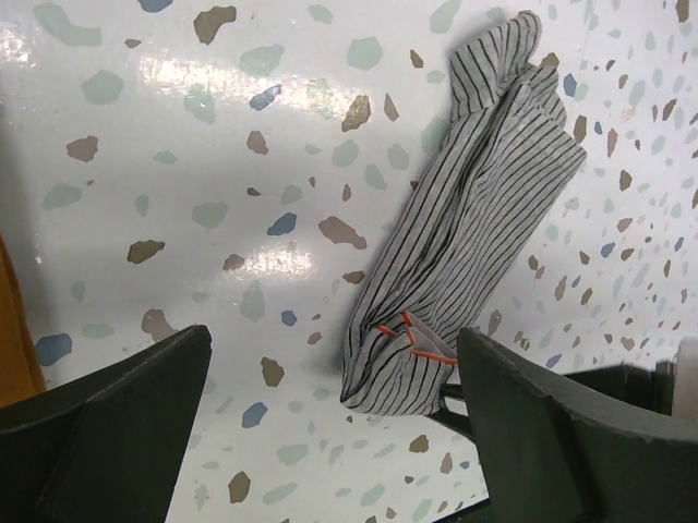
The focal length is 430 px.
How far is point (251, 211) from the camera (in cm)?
19.6
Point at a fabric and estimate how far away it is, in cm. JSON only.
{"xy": [507, 158], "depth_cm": 25.0}
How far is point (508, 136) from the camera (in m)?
0.243
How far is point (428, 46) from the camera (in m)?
0.216
